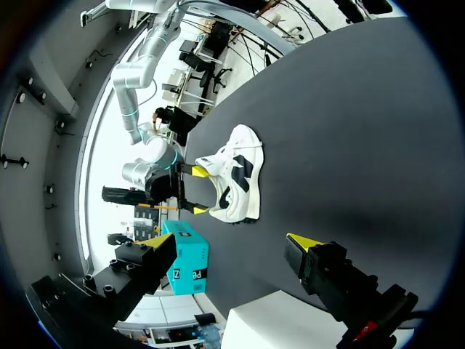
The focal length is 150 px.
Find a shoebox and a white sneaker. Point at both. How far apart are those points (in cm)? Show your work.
Shoebox: pixel (186, 274), depth ≈ 55.9 cm
White sneaker: pixel (235, 167), depth ≈ 38.4 cm
Gap across the image ≈ 49.4 cm
Depth gap = 55.9 - 38.4 = 17.5 cm
Straight-line distance = √(gap across the image² + depth gap²) = √(49.4² + 17.5²) = 52.4 cm
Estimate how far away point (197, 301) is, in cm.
253.7
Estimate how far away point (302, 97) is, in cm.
31.2
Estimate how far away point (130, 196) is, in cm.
208.7
